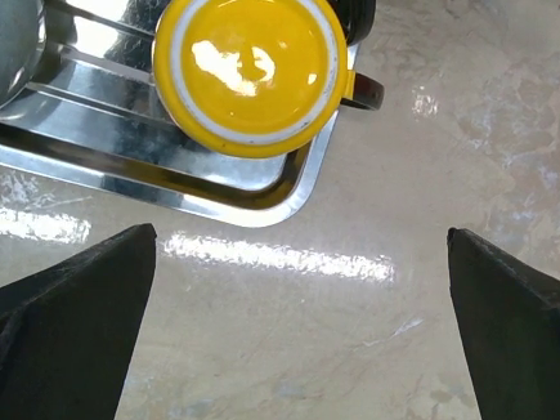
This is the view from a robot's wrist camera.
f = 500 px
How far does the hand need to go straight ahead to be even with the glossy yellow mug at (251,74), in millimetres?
Close to 83 mm.
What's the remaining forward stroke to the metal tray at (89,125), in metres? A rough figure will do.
Around 0.11 m to go.
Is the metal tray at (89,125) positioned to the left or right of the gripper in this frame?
Left, I think.
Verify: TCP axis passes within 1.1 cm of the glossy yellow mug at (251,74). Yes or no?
No
